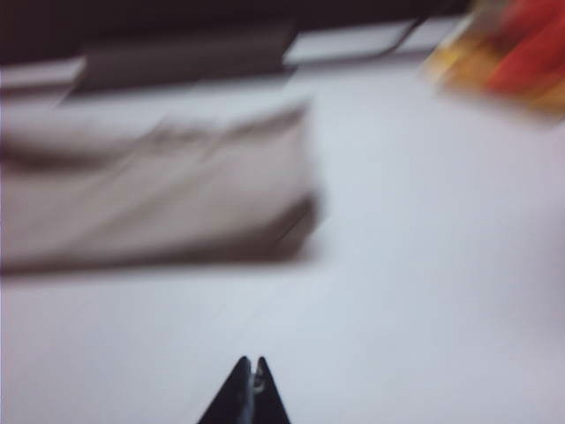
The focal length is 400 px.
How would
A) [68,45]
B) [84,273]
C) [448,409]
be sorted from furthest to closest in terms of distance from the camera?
[68,45] → [84,273] → [448,409]

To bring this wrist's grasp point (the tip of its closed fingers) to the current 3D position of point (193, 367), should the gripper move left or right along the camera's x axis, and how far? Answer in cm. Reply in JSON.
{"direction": "left", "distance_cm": 4.7}

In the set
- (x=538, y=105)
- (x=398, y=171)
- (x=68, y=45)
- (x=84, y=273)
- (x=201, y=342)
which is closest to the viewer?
(x=201, y=342)

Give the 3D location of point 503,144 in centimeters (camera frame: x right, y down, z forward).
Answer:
(22.6, -6.9, 42.3)

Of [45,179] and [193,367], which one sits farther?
[45,179]

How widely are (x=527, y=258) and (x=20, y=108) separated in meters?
0.686

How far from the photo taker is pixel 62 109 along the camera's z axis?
59.1cm

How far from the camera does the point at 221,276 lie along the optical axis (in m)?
0.300

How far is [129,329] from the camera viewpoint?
267mm

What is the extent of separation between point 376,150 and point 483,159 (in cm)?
10.4

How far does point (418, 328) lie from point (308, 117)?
323 millimetres

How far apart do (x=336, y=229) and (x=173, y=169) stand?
19.9cm

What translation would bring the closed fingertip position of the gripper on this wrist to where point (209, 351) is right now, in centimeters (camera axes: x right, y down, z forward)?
(-3.9, 5.0, 15.3)

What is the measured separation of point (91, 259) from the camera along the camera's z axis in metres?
0.323

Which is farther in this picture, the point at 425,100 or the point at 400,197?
the point at 425,100

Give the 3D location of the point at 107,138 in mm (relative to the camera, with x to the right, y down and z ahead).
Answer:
(-225, -90, 504)

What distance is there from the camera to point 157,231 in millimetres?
346

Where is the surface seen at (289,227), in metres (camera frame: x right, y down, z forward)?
(0.001, 0.014, 0.336)

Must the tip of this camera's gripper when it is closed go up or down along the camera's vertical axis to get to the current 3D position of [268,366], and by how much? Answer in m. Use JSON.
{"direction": "down", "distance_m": 0.054}

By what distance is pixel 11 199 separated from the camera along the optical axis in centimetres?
40.8

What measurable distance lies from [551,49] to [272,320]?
1.539 feet

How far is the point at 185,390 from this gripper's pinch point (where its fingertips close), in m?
0.156

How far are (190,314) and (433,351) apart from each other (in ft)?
0.514

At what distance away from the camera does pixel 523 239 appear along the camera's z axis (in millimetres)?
309

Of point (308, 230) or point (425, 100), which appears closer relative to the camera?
point (308, 230)

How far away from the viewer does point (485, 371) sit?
0.225 meters

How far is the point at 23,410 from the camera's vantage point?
0.739 feet
